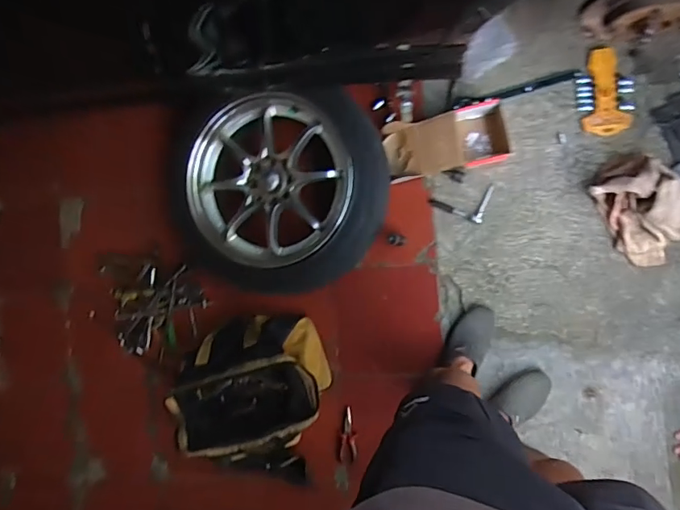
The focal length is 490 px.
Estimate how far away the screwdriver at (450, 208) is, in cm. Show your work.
Edge pixels: (428, 200), (467, 216)
Physical span across the line of sight: about 11.7 cm
Span in pixels = sqrt((467 - 428)^2 + (216 - 200)^2) = 42 px
Depth = focal length * physical span / span in pixels = 490 * 11.7 / 42 = 136.5 cm
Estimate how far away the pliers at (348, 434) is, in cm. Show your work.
Edge pixels: (351, 407), (348, 460)
Physical span across the line of sight: about 15.4 cm
Span in pixels = sqrt((351 - 348)^2 + (460 - 407)^2) = 53 px
Depth = focal length * physical span / span in pixels = 490 * 15.4 / 53 = 142.4 cm
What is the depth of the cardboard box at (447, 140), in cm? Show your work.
Edge pixels: (386, 156), (506, 127)
Physical span across the line of sight: about 32.7 cm
Span in pixels = sqrt((506 - 386)^2 + (156 - 127)^2) = 123 px
Depth = focal length * physical span / span in pixels = 490 * 32.7 / 123 = 130.3 cm
